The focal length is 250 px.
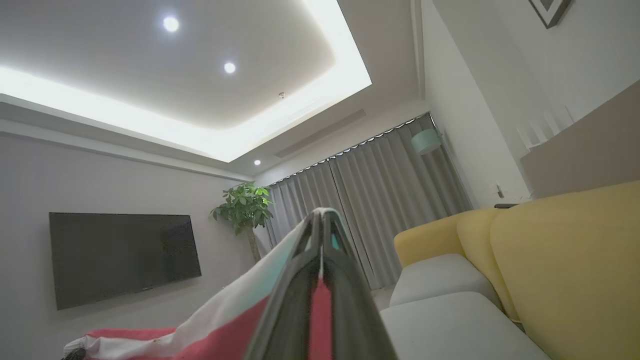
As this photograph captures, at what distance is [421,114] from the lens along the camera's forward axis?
11.090 feet

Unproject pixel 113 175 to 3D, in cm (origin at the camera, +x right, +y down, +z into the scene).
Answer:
(-203.9, -24.1, 236.7)

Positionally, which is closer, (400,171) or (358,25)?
(358,25)

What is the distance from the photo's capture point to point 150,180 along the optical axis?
2712 mm

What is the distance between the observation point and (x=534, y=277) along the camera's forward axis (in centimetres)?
70.2

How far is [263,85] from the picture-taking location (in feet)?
8.492

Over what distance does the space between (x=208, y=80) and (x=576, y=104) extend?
267.3 centimetres

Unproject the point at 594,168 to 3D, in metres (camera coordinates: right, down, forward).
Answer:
(0.875, -0.102, 0.743)

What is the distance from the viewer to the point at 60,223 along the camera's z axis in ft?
5.927

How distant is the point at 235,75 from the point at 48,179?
5.898 feet

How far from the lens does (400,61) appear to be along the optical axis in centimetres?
266.4

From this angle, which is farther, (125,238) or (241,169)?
(241,169)

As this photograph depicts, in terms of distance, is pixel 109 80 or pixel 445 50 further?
pixel 109 80

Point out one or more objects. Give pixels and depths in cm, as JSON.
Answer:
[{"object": "wall television", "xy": [120, 258], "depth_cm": 207.7}, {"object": "plant", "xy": [243, 206], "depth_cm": 328.9}, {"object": "yellow sofa", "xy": [564, 250], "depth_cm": 49.0}]

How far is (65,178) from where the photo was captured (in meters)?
2.001

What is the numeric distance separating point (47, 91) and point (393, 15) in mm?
2955

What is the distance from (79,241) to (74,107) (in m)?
1.183

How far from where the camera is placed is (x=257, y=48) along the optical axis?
2145mm
